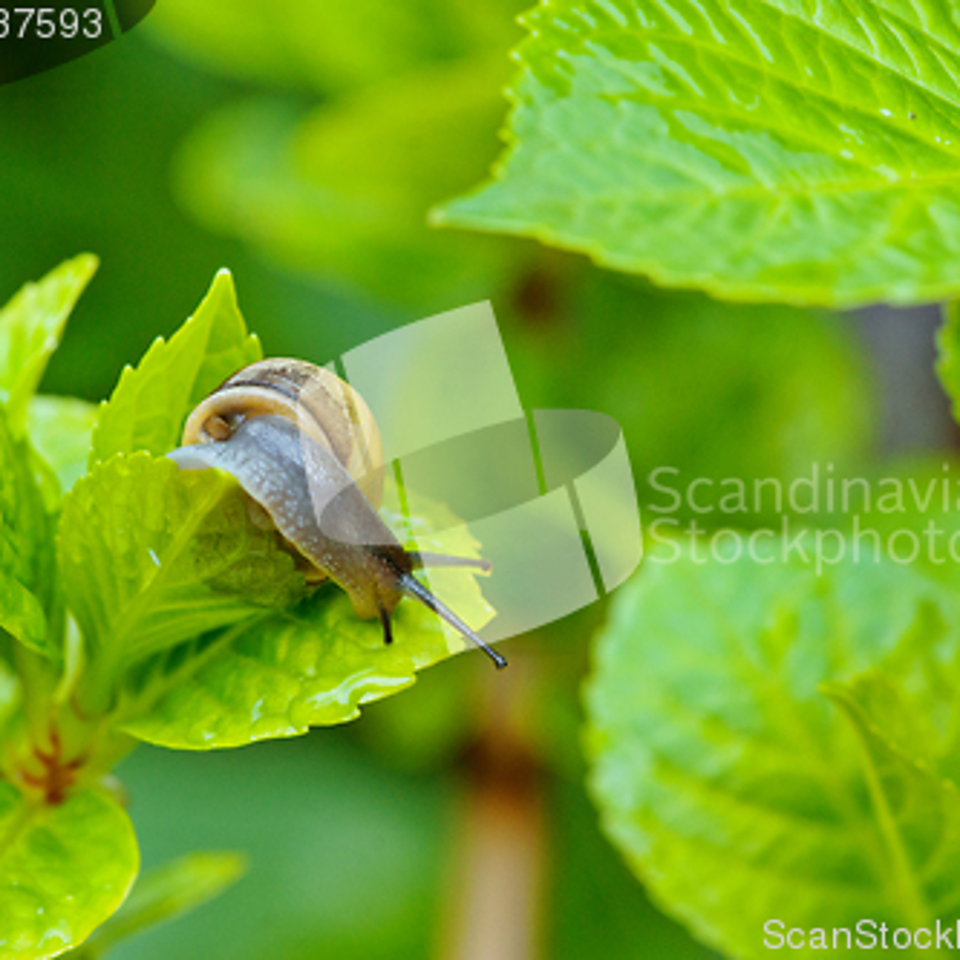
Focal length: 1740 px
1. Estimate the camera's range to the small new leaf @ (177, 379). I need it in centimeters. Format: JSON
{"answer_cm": 17.2}
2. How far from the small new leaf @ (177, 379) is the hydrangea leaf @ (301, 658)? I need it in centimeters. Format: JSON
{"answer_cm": 3.0}
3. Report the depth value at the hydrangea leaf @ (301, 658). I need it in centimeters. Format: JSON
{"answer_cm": 16.9}
